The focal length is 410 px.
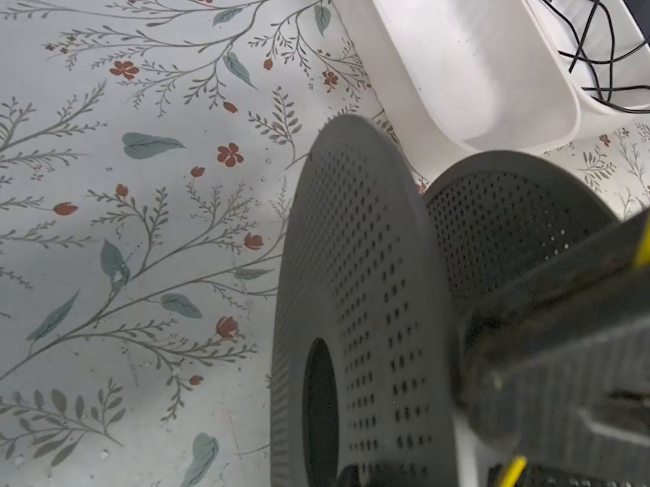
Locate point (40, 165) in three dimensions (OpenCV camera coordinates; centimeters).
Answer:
(-15.1, -4.0, 27.3)

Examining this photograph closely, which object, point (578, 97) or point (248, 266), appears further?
point (578, 97)

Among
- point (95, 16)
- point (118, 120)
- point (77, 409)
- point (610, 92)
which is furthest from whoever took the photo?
point (610, 92)

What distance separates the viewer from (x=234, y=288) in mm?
268

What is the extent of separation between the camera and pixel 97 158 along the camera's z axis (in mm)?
281

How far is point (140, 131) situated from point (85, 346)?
0.126 m

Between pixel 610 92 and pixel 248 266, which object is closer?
pixel 248 266

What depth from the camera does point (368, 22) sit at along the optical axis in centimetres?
31.3

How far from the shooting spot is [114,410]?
23.4 centimetres

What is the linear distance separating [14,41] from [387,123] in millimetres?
236

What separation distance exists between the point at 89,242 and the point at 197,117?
100 millimetres

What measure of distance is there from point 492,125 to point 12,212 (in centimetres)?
35.0

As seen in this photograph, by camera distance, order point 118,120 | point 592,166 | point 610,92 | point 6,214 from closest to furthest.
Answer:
point 6,214, point 118,120, point 592,166, point 610,92

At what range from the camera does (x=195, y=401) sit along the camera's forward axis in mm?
241

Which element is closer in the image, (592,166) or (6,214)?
(6,214)

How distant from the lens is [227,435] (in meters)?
0.237

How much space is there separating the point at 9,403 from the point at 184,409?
0.072 m

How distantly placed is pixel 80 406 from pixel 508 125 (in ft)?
1.224

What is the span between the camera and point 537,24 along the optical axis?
34.2cm

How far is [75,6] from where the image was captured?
1.040ft

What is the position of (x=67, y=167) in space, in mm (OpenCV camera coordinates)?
(-140, -40, 276)

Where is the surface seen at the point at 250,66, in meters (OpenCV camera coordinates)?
(-0.051, -0.123, 0.332)

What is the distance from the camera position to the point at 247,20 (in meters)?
0.348
